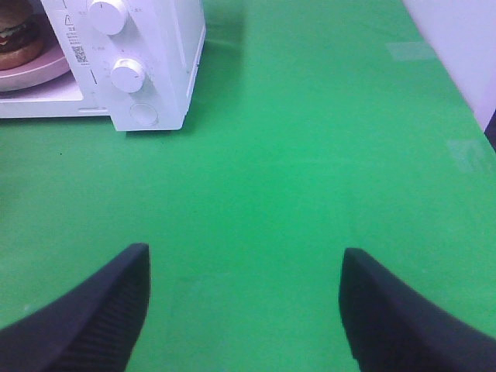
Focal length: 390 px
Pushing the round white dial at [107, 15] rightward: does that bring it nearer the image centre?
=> Yes.
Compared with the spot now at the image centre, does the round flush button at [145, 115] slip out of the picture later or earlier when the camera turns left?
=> Later.
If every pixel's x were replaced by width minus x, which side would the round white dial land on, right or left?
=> Right.
